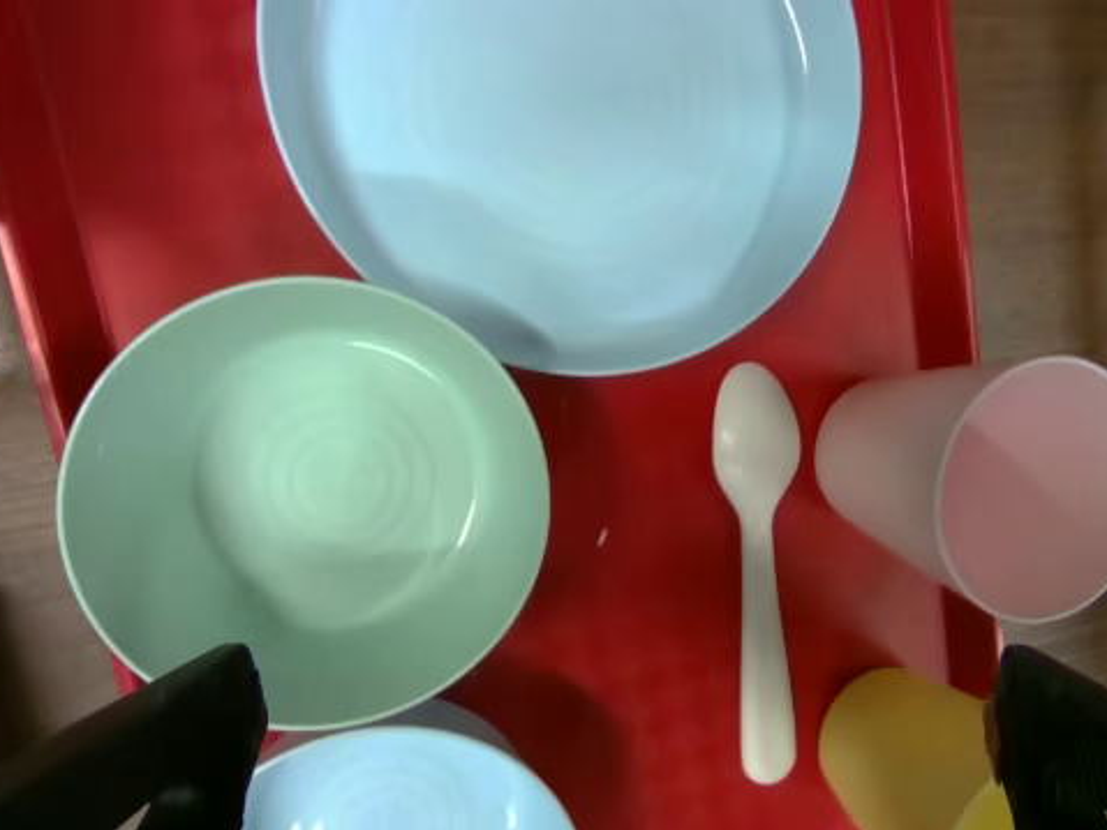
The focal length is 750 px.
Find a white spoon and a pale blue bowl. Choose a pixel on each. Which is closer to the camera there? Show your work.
White spoon: at (756, 431), depth ≈ 26.8 cm
Pale blue bowl: at (377, 777), depth ≈ 23.5 cm
Depths: 23.5 < 26.8
Closer to the camera: pale blue bowl
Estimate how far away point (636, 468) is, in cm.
26.3
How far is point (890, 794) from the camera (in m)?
0.24
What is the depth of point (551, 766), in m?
0.27
